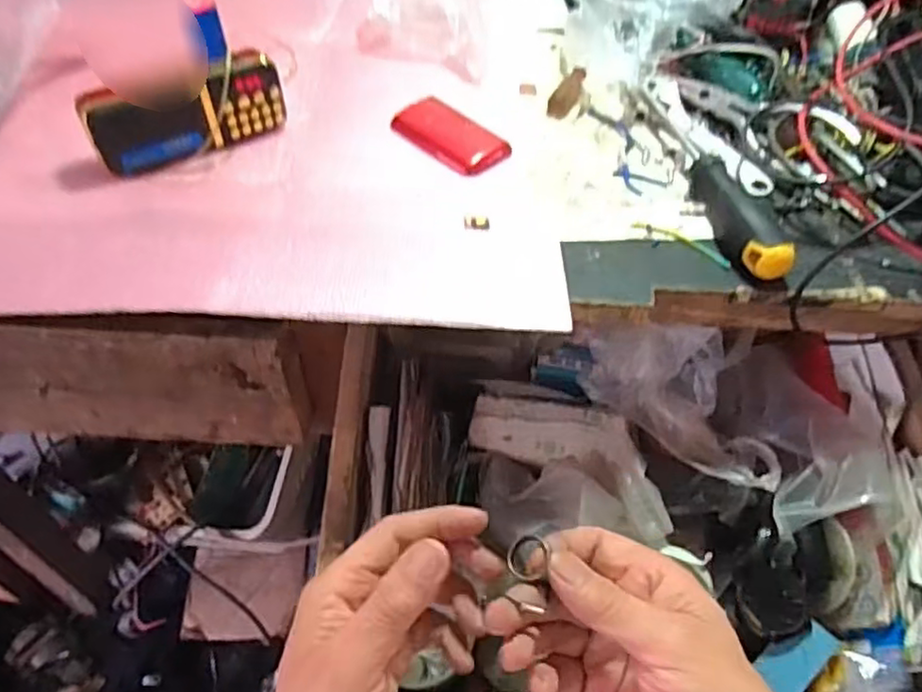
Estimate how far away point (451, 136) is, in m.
0.451
